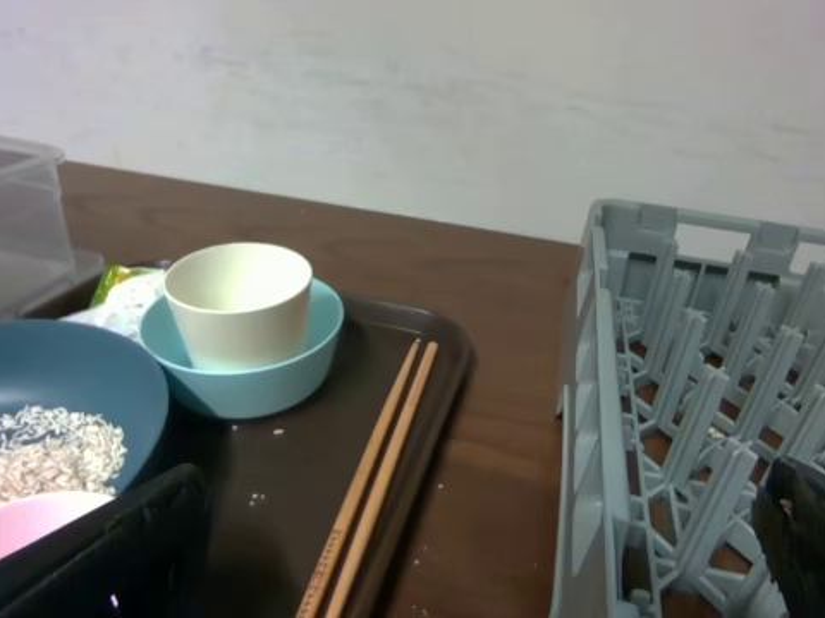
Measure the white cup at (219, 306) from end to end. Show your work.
True size ≈ 6.5 cm
Edge pixels: (171, 306), (306, 306)
Size in pixels = 306 - 171 = 135 px
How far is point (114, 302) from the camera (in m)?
0.363
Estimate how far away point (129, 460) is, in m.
0.285
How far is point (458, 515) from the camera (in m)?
0.290
